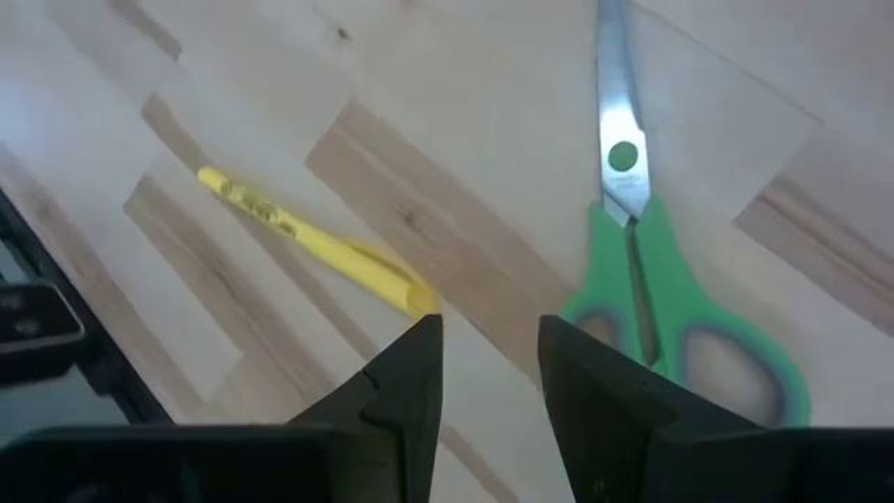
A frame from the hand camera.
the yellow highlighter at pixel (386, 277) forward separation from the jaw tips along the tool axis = 7.5cm
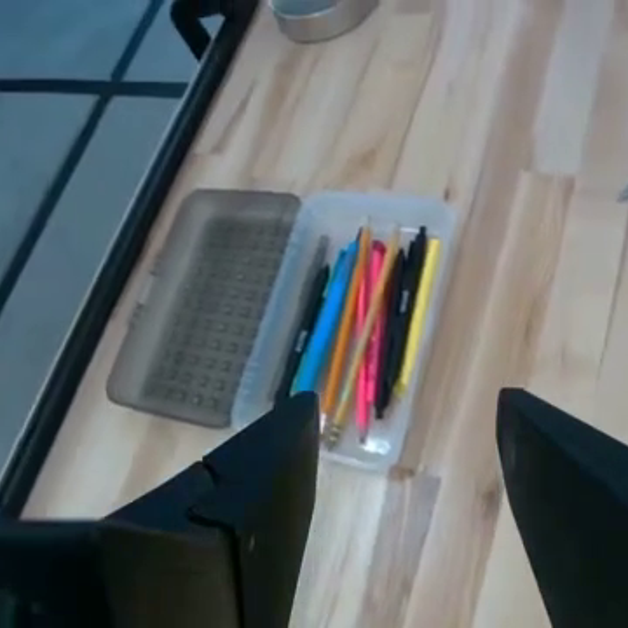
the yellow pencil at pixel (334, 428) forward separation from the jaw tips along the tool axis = 28.6cm
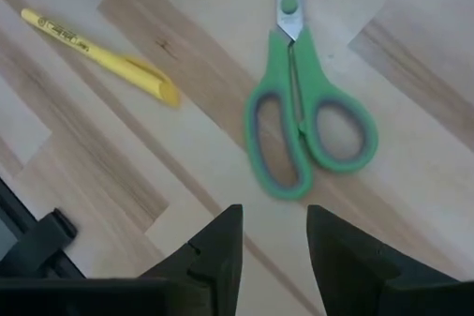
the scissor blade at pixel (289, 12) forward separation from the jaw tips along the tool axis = 11.7cm
